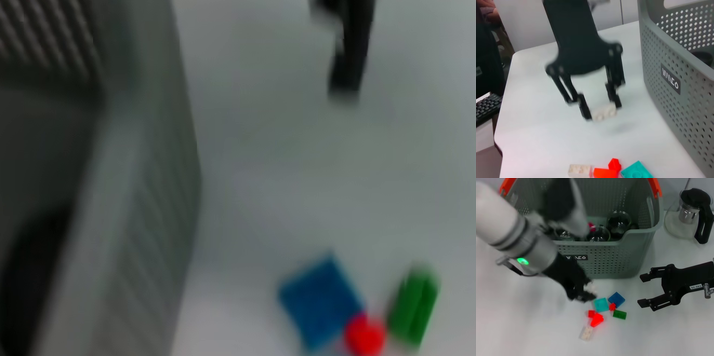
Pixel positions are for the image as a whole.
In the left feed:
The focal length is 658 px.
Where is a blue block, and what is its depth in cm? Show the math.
Pixel: (317, 298)
Opposite edges: (302, 272), (339, 336)
Size in the image = sqrt((339 - 302)**2 + (336 - 272)**2) = 74 px
Real size ~ 3.5 cm
Depth = focal length * real size / size in the image = 658 * 3.5 / 74 = 31.1 cm
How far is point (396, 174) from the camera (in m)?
0.349
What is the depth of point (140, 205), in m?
0.195
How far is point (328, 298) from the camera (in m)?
0.309
